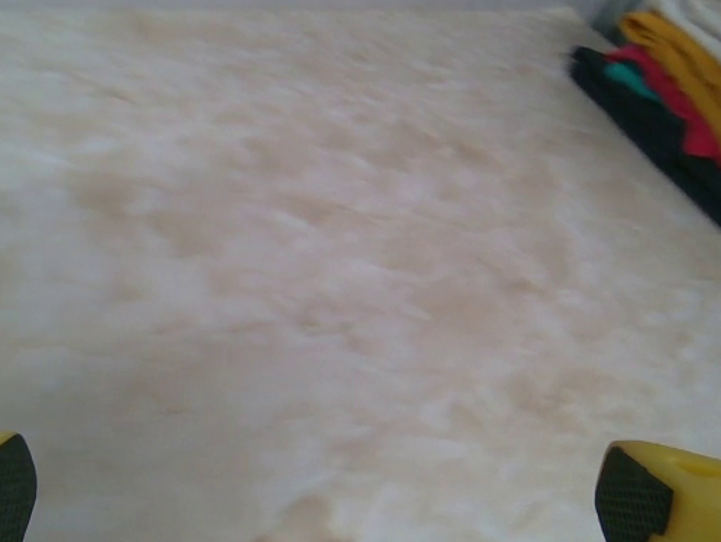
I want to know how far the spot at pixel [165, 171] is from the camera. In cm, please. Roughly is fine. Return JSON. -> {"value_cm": 35}
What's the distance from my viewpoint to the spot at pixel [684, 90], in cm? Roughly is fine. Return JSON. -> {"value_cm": 52}
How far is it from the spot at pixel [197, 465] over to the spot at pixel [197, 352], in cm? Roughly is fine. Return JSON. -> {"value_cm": 6}
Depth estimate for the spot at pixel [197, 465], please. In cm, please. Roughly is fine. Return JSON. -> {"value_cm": 25}
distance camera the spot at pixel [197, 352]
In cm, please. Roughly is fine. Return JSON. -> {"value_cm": 28}
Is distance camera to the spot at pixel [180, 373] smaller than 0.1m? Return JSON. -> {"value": false}
